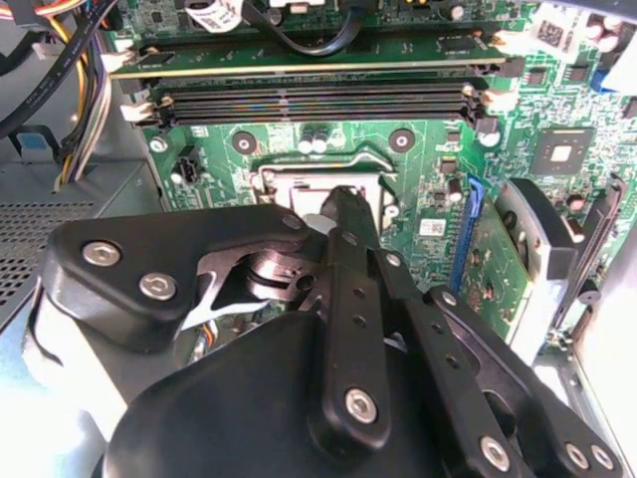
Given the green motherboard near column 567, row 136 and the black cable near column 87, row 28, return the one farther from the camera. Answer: The green motherboard
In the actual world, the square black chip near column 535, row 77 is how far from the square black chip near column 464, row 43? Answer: ~43 mm
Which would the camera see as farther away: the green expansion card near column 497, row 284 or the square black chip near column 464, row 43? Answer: The green expansion card
